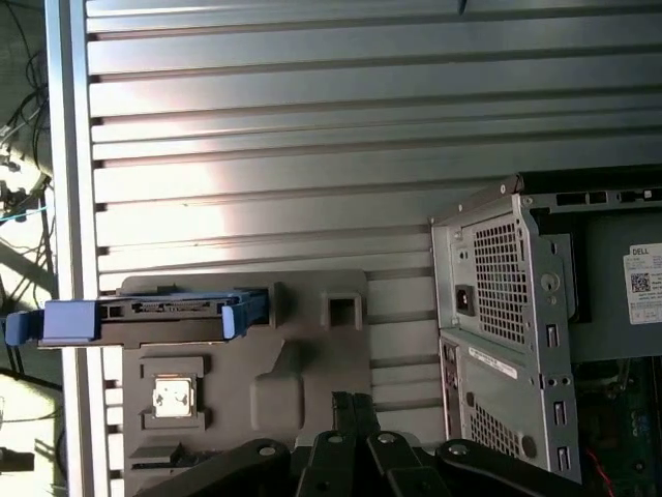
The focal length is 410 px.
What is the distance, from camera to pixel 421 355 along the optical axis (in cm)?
37.3

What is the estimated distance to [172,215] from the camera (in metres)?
0.372

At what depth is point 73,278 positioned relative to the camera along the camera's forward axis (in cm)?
36.7

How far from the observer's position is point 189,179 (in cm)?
37.4

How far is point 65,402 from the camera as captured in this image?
36.1 centimetres

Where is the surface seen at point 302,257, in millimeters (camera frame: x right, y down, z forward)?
(-26, 3, 373)

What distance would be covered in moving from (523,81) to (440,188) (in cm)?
13.3

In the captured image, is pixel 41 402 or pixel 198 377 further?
pixel 41 402

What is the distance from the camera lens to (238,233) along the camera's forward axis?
373mm

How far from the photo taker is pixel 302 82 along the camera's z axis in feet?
1.248

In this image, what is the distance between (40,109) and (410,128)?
1.266m

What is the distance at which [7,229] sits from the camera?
1182 mm

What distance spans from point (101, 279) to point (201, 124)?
0.167 meters

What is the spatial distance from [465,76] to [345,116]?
121 mm

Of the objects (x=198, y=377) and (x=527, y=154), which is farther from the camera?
(x=527, y=154)

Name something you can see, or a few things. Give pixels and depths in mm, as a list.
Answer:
- grey holder (311, 347): 365 mm
- disk (156, 316): 214 mm

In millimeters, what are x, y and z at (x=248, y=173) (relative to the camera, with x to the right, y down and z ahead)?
(-76, -74, 375)

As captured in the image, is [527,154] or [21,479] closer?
[527,154]
